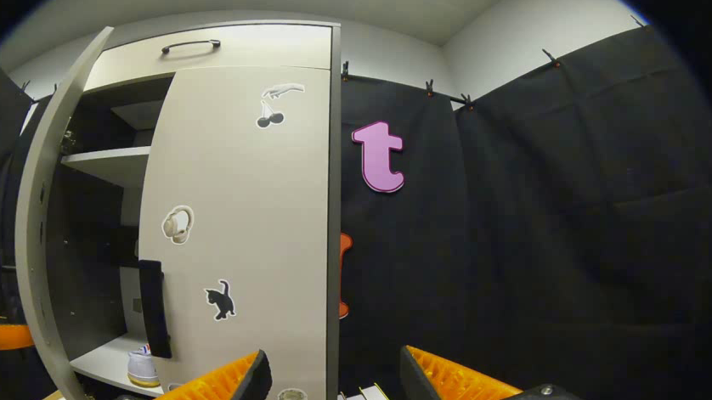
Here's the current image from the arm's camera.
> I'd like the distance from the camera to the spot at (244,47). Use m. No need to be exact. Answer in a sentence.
The z-distance from the camera to the spot at (244,47) is 0.37 m.
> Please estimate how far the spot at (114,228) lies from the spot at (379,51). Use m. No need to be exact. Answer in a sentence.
The distance from the spot at (114,228) to the spot at (379,51) is 1.68 m.
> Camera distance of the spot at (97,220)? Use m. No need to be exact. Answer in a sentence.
Along the camera's viewing axis, the spot at (97,220) is 0.39 m out.
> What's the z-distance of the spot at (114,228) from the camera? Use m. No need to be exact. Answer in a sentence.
Seen from the camera, the spot at (114,228) lies at a depth of 0.46 m.
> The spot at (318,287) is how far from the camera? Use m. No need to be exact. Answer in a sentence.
The z-distance from the camera to the spot at (318,287) is 0.31 m.
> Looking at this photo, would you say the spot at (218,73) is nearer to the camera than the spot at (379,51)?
yes
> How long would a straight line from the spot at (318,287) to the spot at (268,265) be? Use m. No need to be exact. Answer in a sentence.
As the crow flies, the spot at (318,287) to the spot at (268,265) is 0.07 m.
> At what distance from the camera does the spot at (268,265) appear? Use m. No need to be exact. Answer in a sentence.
The spot at (268,265) appears at a camera distance of 0.30 m.
